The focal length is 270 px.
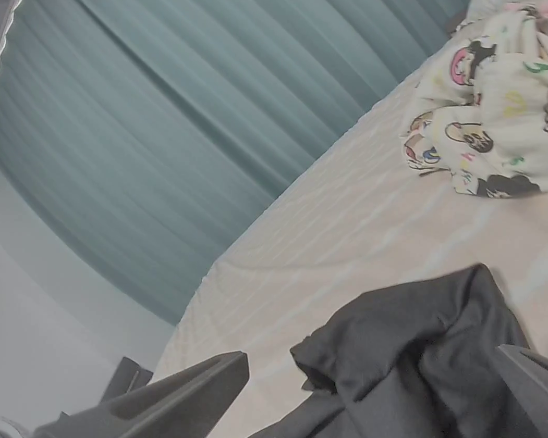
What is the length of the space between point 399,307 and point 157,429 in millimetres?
160

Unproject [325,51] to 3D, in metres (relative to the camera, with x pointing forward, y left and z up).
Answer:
(1.187, -0.204, 0.820)

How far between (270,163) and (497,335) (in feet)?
4.869

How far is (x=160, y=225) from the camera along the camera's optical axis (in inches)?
75.48

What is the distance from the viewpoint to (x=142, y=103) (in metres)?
1.521

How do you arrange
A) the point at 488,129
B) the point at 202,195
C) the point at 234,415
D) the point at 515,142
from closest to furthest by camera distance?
1. the point at 515,142
2. the point at 488,129
3. the point at 234,415
4. the point at 202,195

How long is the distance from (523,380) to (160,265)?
2295 millimetres

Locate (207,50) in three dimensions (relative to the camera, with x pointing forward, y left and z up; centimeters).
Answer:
(130.9, 38.8, 85.0)

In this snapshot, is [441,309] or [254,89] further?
[254,89]

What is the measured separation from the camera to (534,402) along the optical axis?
43 millimetres

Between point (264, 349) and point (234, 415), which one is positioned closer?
point (234, 415)

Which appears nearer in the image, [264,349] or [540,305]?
[540,305]

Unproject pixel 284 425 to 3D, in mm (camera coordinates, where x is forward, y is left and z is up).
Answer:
(208, 2, -181)

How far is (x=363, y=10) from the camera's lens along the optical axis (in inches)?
41.43

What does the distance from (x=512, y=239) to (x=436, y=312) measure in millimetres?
77

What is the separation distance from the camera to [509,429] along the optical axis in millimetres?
70

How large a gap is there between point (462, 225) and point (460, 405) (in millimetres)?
147

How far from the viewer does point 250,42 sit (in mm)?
1245

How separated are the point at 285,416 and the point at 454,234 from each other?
22.3 centimetres

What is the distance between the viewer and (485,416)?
0.084 meters

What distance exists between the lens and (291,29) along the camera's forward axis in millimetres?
1173

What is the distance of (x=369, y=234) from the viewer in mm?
322

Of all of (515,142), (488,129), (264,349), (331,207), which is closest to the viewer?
(515,142)
